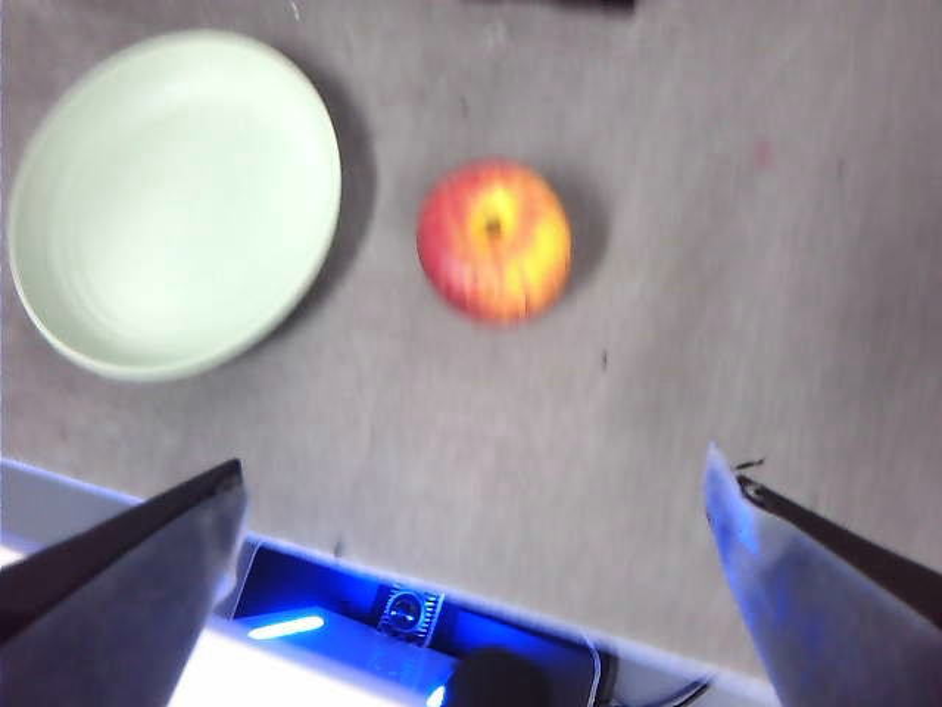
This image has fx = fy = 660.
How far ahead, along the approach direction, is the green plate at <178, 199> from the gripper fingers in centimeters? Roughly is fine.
28 cm
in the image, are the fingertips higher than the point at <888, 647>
yes
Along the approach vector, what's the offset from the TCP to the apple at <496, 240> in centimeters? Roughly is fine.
17 cm
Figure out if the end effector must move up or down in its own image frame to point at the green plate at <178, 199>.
up
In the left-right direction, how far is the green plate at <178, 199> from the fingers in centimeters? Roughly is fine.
18 cm left
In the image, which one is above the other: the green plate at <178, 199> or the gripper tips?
the green plate at <178, 199>
